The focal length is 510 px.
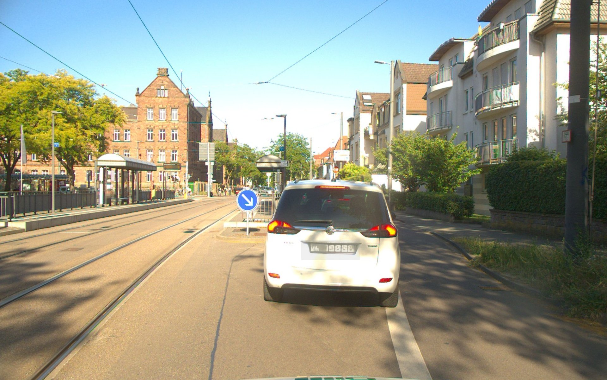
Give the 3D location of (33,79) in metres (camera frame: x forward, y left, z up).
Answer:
(51.49, 27.77, 10.34)

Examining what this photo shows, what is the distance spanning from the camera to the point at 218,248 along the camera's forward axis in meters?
12.8

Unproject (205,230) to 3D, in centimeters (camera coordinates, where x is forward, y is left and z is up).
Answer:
(1862, 377, -150)

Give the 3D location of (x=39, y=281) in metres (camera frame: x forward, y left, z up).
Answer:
(8.35, 4.40, -1.47)

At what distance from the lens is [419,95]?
164 feet

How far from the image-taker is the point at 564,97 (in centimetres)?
2370

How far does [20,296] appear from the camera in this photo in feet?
23.8

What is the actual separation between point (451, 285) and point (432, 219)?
16521 mm

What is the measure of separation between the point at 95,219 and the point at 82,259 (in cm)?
1366

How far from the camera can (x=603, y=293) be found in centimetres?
641

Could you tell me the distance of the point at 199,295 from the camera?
23.9ft

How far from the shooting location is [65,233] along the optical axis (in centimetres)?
1722

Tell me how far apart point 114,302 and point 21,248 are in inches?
299

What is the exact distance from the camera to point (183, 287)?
7.90 metres

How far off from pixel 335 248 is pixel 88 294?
3779 millimetres

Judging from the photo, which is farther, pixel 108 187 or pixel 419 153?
pixel 108 187

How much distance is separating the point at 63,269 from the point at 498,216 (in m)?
14.9

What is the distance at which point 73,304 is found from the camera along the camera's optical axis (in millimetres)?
6766

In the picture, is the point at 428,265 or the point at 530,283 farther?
the point at 428,265

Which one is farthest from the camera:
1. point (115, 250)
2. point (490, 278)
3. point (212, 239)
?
point (212, 239)

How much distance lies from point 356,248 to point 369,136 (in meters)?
58.6

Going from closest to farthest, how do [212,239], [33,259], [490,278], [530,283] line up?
[530,283] → [490,278] → [33,259] → [212,239]

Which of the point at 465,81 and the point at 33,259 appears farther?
the point at 465,81
